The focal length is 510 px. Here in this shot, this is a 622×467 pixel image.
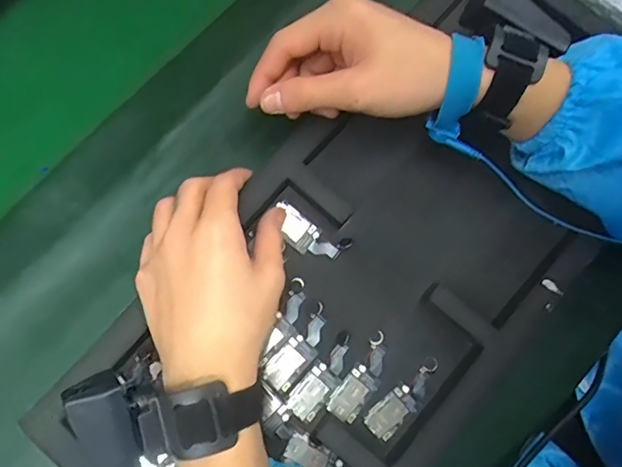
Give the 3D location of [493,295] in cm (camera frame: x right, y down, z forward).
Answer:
(14.7, 5.0, 40.8)

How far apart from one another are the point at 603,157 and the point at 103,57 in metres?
0.37

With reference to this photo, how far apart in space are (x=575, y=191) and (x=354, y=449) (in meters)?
0.22

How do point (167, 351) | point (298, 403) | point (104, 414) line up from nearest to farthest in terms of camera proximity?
point (104, 414) < point (167, 351) < point (298, 403)

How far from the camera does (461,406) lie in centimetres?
35.6

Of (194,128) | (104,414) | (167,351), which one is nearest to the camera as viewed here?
(104,414)

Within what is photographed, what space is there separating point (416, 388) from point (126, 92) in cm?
31.2

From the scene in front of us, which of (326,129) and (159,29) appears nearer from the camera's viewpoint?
(326,129)

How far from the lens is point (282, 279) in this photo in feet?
1.06

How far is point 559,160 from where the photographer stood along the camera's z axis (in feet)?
1.05

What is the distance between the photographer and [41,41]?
401mm

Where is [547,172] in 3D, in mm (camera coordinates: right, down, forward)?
(157, -40, 337)

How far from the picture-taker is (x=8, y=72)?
38.7 cm

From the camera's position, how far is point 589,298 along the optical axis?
35.9cm

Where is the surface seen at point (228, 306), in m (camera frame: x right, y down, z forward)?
(-0.047, 0.041, 0.289)

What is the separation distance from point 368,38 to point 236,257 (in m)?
0.15

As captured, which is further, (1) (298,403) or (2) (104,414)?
(1) (298,403)

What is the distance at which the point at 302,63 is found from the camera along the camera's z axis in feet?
1.12

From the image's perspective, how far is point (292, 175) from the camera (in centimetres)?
35.7

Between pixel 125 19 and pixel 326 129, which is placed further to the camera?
pixel 125 19

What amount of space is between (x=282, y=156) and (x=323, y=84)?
0.07 meters

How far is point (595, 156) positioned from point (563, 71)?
2.25 inches

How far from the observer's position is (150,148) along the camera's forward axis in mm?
387
